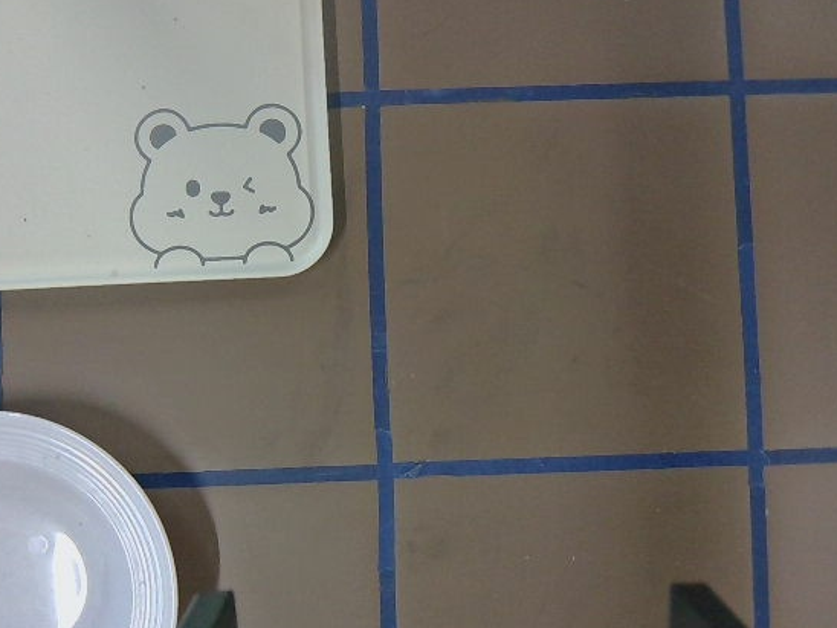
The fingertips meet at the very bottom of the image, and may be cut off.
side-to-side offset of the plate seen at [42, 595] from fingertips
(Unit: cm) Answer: 23.5 centimetres to the left
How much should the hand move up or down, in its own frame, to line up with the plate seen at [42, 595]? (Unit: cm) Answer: 12.9 centimetres down
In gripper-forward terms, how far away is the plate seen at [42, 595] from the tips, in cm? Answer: 27.1 centimetres
